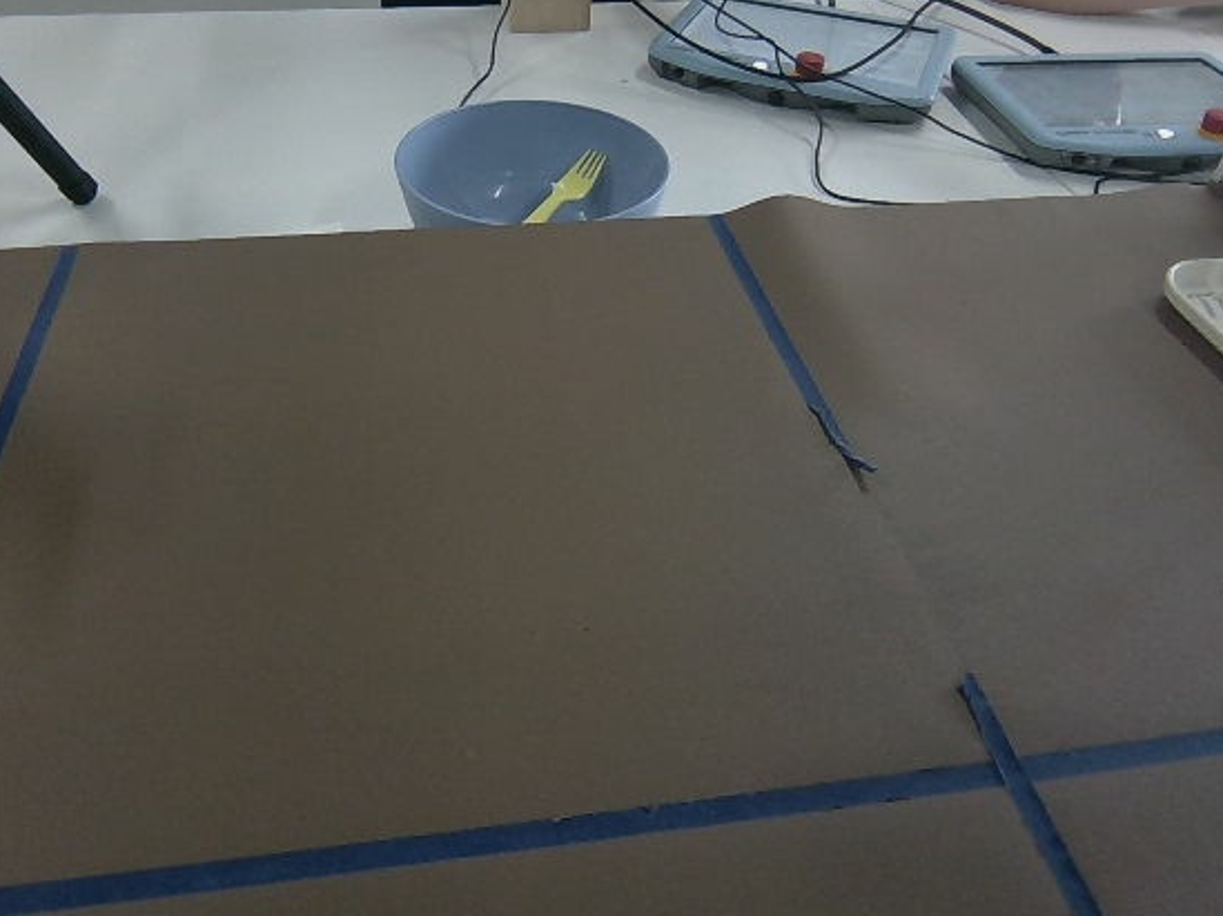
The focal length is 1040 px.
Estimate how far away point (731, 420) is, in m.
0.518
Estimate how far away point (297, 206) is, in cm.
86.1
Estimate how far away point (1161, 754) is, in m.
0.382
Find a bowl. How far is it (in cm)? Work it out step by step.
Pixel: (480, 163)
Opposite edges: (395, 166), (666, 157)
Apparent span = √((666 − 395)² + (166 − 157)²) = 271 px
True span ≈ 19.5 cm
Distance from the camera = focal length × true span / apparent span = 1040 × 19.5 / 271 = 74.8 cm
